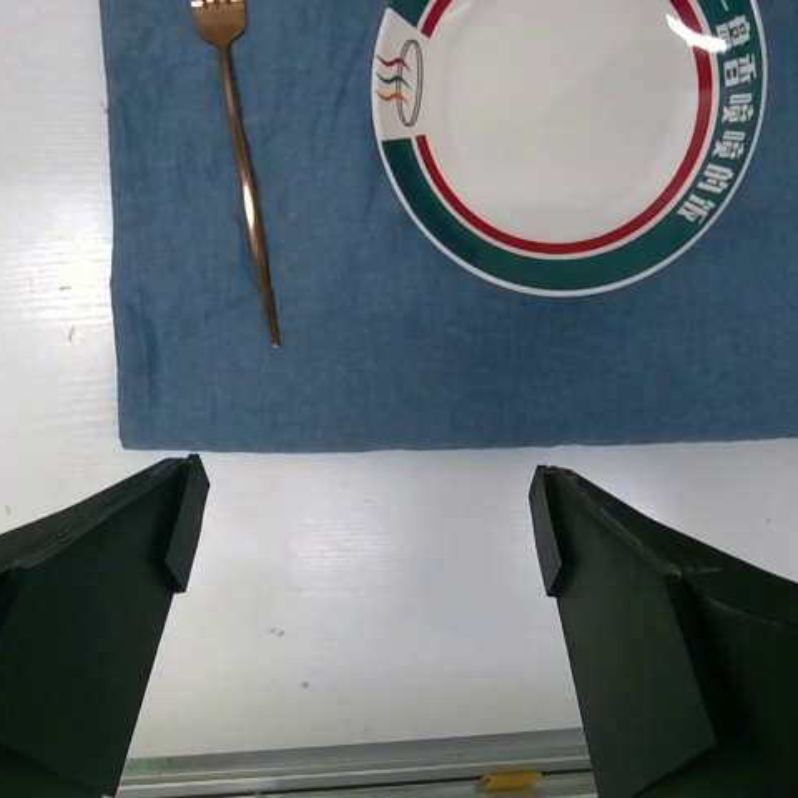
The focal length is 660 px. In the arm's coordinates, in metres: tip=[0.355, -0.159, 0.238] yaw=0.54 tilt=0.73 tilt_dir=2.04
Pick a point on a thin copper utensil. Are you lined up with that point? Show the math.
Thin copper utensil: pixel (215, 24)
Spot straight below the gripper: (355, 373)
Gap right in the picture ≈ -0.072 m
Gap up in the picture ≈ 0.178 m
Picture right, in the arm's axes = (cos(yaw), sin(yaw)) = (cos(0.54), sin(0.54)) = (0.858, 0.514)
Picture up, in the arm's axes = (-sin(yaw), cos(yaw)) = (-0.514, 0.858)
Move = gap right × picture right + gap up × picture up = -0.072 × (0.858, 0.514) + 0.178 × (-0.514, 0.858) = (-0.153, 0.116) m
Target = tip + move = (0.355, -0.159) + (-0.153, 0.116) = (0.202, -0.043) m
Length of the move = √((-0.153)² + 0.116²) = 0.192 m
Lined up (within 0.02 m)? 0.192 ≥ 0.02, so no
